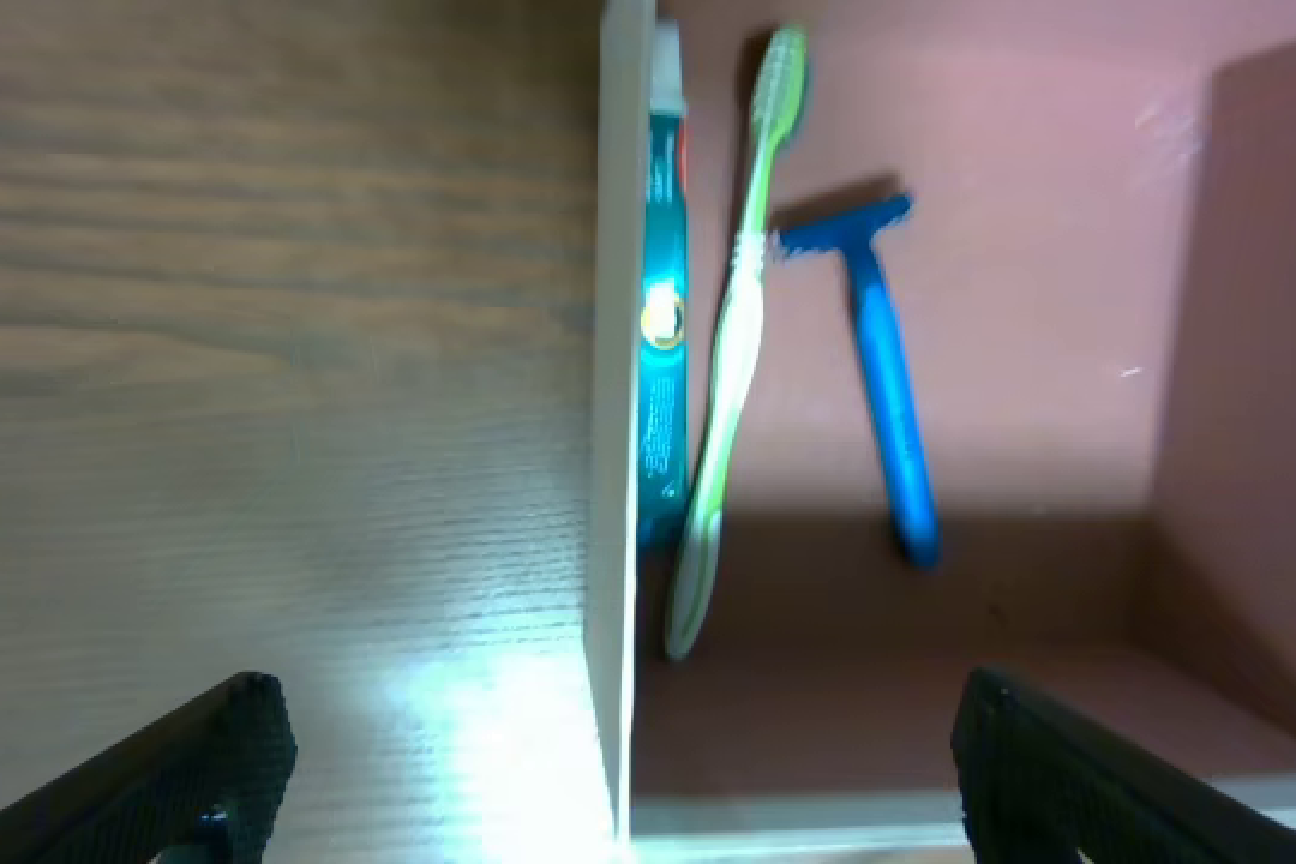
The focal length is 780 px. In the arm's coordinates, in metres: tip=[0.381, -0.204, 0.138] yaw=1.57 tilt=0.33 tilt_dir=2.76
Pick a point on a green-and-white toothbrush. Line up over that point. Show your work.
Green-and-white toothbrush: at (781, 75)
Going straight down, the gripper lands at: (540, 473)
Gap right in the picture ~ 0.066 m
Gap up in the picture ~ 0.114 m
Picture right, in the arm's axes = (cos(yaw), sin(yaw)) = (cos(1.57), sin(1.57)) = (0.001, 1.000)
Picture up, in the arm's axes = (-sin(yaw), cos(yaw)) = (-1.000, 0.001)
Move = gap right * picture right + gap up * picture up = 0.066 * (0.001, 1.000) + 0.114 * (-1.000, 0.001) = (-0.114, 0.066) m
Target = tip + move = (0.381, -0.204) + (-0.114, 0.066) = (0.267, -0.138) m
Length of the move = sqrt((-0.114)**2 + 0.066**2) = 0.132 m
Already lined up (within 0.02 m)? 0.132 >= 0.02, so no
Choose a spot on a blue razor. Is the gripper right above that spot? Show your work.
Blue razor: at (846, 231)
Going straight down, the gripper lands at: (540, 473)
Gap right in the picture ~ 0.090 m
Gap up in the picture ~ 0.073 m
Picture right, in the arm's axes = (cos(yaw), sin(yaw)) = (cos(1.57), sin(1.57)) = (0.001, 1.000)
Picture up, in the arm's axes = (-sin(yaw), cos(yaw)) = (-1.000, 0.001)
Move = gap right * picture right + gap up * picture up = 0.090 * (0.001, 1.000) + 0.073 * (-1.000, 0.001) = (-0.073, 0.090) m
Target = tip + move = (0.381, -0.204) + (-0.073, 0.090) = (0.308, -0.114) m
Length of the move = sqrt((-0.073)**2 + 0.090**2) = 0.116 m
Lined up (within 0.02 m)? 0.116 >= 0.02, so no
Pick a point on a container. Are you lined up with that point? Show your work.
Container: at (1117, 140)
Going straight down, the gripper lands at: (540, 473)
Gap right in the picture ~ 0.178 m
Gap up in the picture ~ 0.103 m
Picture right, in the arm's axes = (cos(yaw), sin(yaw)) = (cos(1.57), sin(1.57)) = (0.001, 1.000)
Picture up, in the arm's axes = (-sin(yaw), cos(yaw)) = (-1.000, 0.001)
Move = gap right * picture right + gap up * picture up = 0.178 * (0.001, 1.000) + 0.103 * (-1.000, 0.001) = (-0.103, 0.178) m
Target = tip + move = (0.381, -0.204) + (-0.103, 0.178) = (0.278, -0.026) m
Length of the move = sqrt((-0.103)**2 + 0.178**2) = 0.206 m
Lined up (within 0.02 m)? 0.206 >= 0.02, so no
